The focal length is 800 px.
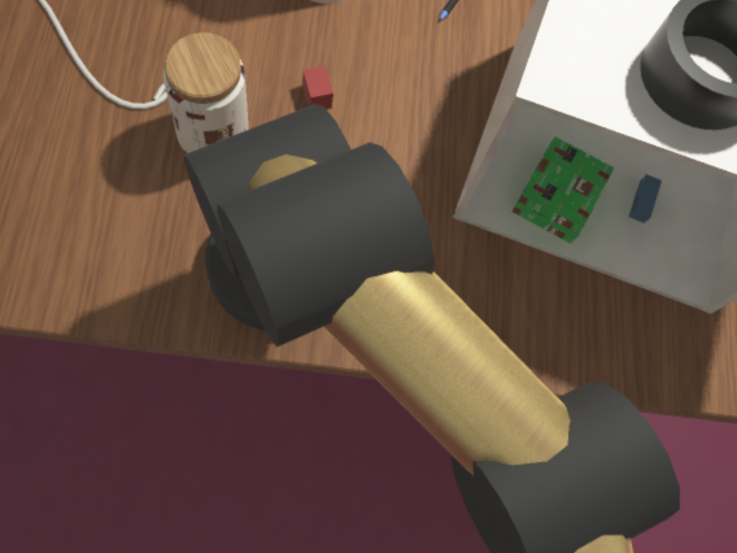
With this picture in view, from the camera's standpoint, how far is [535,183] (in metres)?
0.860

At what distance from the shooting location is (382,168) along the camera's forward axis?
1.751 feet

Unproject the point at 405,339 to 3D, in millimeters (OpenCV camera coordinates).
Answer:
(24, 41, 536)

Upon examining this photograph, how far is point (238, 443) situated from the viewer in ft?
4.792

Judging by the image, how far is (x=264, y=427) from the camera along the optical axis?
1.475m

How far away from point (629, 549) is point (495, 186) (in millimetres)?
428

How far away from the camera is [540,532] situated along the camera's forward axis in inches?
21.03

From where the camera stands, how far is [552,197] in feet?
2.811

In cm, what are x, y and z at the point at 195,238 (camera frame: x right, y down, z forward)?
(-18.3, -4.0, 83.8)

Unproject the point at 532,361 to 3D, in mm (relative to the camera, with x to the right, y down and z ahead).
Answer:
(166, 86, 834)

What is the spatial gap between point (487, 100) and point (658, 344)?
1.067 feet

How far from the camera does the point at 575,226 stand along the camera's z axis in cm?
84.9

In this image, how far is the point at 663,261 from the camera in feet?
2.878

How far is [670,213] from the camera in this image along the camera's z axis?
897 millimetres

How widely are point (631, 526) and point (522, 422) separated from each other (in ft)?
0.338
